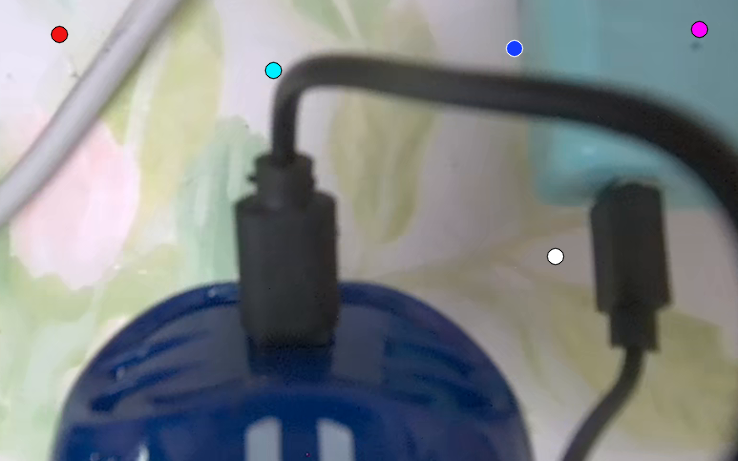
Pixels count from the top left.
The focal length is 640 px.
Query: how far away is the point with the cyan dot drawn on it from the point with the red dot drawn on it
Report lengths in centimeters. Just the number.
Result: 4.7
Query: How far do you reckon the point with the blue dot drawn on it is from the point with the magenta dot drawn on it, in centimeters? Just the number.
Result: 3.5
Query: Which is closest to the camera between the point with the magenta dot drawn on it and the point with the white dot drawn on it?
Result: point with the magenta dot drawn on it
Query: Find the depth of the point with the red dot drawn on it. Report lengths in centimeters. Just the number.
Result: 12.8
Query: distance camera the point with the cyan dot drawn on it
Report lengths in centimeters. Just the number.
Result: 12.9
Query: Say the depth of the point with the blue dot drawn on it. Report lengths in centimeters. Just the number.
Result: 12.6
